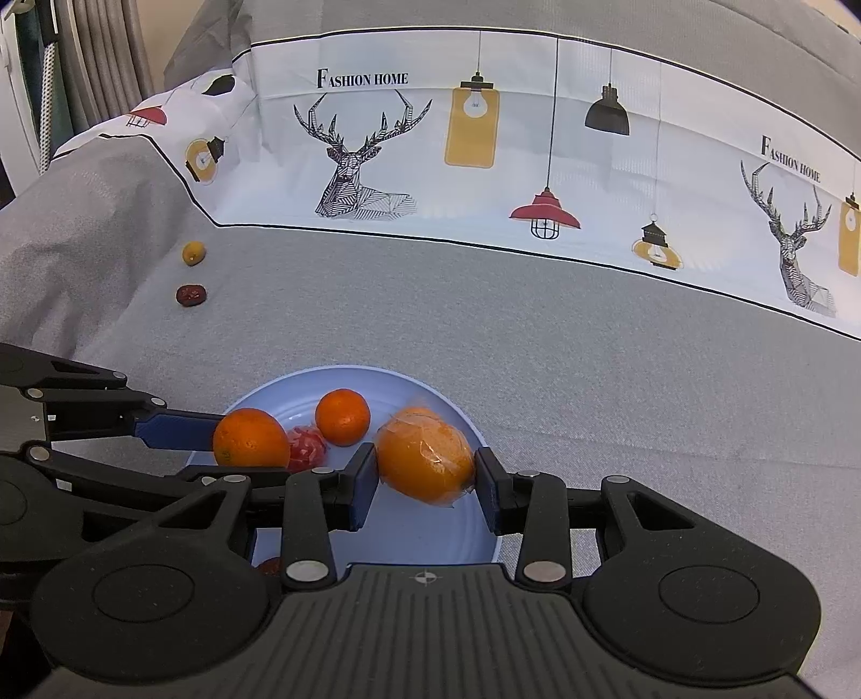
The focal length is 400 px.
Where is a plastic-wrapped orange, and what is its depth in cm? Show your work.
Position in the image: (425, 455)
Edges: (381, 426), (466, 489)
Size in pixels = √((466 − 381)² + (489 − 426)²) = 106 px
Real size ≈ 3.8 cm
Depth = focal length × real size / size in pixels = 400 × 3.8 / 106 = 14.3 cm
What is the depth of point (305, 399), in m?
0.278
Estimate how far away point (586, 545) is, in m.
0.205
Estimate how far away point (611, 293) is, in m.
0.361
